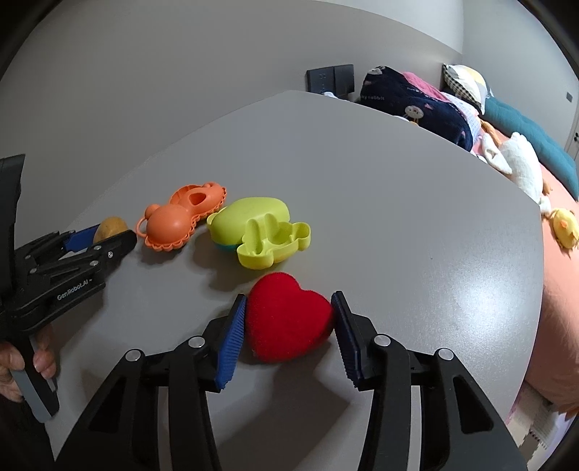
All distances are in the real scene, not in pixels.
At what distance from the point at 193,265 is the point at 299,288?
8.6cm

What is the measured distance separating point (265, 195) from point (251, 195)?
0.01 meters

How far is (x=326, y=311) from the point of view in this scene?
10.3 centimetres

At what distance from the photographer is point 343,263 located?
0.14 m

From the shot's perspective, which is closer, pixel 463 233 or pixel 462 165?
pixel 463 233

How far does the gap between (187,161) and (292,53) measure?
0.31 m

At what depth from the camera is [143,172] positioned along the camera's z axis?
9.89 inches

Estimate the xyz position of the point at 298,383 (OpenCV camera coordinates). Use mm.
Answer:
(5, 74, 103)

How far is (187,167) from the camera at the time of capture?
236mm

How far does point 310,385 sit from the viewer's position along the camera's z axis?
0.333ft

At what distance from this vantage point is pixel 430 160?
20.6cm

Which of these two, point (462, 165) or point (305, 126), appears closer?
point (462, 165)

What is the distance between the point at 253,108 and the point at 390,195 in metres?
0.29

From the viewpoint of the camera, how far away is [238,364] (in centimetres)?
11.1

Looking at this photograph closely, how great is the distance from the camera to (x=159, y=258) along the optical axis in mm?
160

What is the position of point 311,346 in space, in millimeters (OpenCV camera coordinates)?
(10, 49, 98)

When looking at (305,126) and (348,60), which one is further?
(348,60)

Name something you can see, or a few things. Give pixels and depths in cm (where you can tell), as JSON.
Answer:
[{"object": "red plush heart", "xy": [288, 321], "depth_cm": 10.0}, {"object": "black box", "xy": [331, 80], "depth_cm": 41.9}, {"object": "pink-orange bed", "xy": [557, 308]}]
